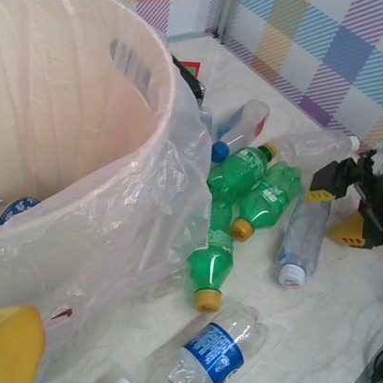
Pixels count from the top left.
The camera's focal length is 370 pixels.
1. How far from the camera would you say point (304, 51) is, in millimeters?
806 millimeters.
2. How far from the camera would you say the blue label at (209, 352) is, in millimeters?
367 millimeters.
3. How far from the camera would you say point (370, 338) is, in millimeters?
468 millimeters.
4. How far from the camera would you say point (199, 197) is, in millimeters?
225 millimeters.
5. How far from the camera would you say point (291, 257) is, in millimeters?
484 millimeters.
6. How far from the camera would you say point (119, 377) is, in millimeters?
390 millimeters.
